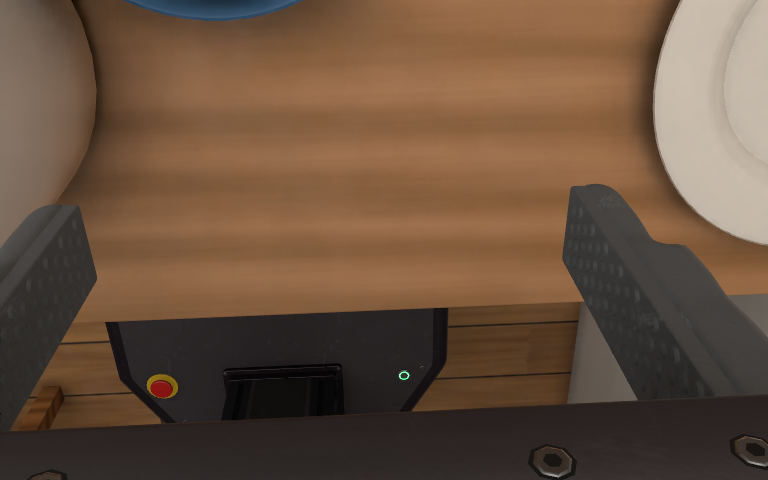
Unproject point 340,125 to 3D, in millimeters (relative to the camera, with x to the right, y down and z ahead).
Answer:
(-24, -64, 391)

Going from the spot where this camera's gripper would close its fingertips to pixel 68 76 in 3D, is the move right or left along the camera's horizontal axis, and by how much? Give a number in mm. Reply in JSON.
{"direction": "left", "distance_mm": 131}

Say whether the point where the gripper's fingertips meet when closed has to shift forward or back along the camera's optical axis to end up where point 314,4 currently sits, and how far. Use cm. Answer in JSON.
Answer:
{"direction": "forward", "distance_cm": 19.5}

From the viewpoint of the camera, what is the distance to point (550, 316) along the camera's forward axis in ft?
4.510

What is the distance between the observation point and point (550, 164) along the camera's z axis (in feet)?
1.339

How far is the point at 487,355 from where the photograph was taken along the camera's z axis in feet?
4.639

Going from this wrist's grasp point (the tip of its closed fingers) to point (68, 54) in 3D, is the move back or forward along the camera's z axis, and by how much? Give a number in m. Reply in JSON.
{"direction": "forward", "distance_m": 0.160}

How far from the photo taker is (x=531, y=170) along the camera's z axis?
410 millimetres

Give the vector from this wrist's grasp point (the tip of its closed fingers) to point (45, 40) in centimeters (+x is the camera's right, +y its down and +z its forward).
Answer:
(-13.3, -8.4, 13.7)

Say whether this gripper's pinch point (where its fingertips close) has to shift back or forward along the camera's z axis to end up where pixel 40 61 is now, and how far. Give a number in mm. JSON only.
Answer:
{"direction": "forward", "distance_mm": 128}

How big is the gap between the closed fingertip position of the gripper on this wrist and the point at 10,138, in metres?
0.163

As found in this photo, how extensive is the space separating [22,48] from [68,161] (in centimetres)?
6.9

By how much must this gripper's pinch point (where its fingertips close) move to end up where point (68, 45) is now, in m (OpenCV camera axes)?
(-0.134, -0.088, 0.161)

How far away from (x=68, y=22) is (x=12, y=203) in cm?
10.8

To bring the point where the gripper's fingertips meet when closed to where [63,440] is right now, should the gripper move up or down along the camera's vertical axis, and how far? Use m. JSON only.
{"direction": "down", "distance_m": 0.023}

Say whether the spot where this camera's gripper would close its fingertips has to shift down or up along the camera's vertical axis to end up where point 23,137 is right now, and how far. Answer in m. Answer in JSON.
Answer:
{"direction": "up", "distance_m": 0.038}

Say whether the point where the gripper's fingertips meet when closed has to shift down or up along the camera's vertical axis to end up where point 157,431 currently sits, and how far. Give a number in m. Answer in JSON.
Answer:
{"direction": "down", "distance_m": 0.022}

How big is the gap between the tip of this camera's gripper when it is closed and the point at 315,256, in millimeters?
269

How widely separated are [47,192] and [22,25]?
0.233 ft

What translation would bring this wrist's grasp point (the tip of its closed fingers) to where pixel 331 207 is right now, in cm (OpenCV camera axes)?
(-1.9, -1.8, 25.2)
